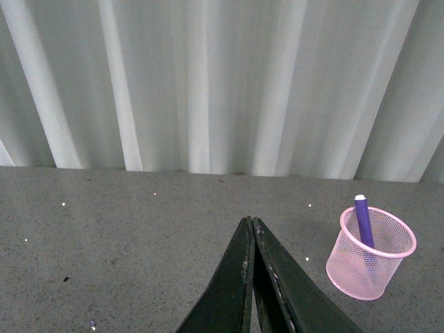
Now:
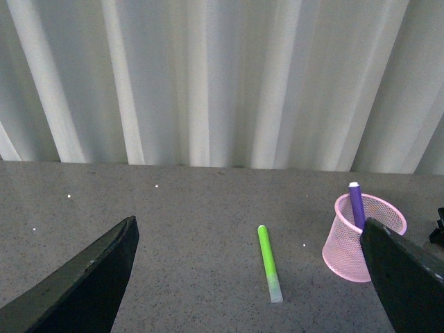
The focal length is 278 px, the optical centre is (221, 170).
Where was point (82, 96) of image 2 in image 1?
[78, 101]
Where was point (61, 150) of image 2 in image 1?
[56, 156]
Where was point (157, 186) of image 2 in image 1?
[155, 194]
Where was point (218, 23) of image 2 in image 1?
[219, 27]
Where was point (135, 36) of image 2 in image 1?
[133, 39]
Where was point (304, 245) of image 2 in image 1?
[307, 259]
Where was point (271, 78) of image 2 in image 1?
[274, 84]
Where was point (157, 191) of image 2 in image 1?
[155, 200]
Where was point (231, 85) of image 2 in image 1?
[232, 90]
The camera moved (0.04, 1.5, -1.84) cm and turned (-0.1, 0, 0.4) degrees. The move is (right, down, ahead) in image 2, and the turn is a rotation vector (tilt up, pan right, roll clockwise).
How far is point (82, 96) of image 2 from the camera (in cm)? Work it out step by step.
Match in image 1: (78, 101)
Lens distortion: small
Corrected for the turn = (78, 101) rotated by (0.1, 0, -0.4) degrees = (77, 101)
Shift in x = 77 - 82 = -5 px, too small to triangulate
Depth ≈ 57.6 cm
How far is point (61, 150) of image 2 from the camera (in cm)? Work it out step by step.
Match in image 1: (56, 156)
Lens distortion: small
Corrected for the turn = (56, 156) rotated by (0.1, 0, -0.4) degrees = (56, 157)
Shift in y = 157 - 150 = 7 px, too small to triangulate
Depth ≈ 62.3 cm
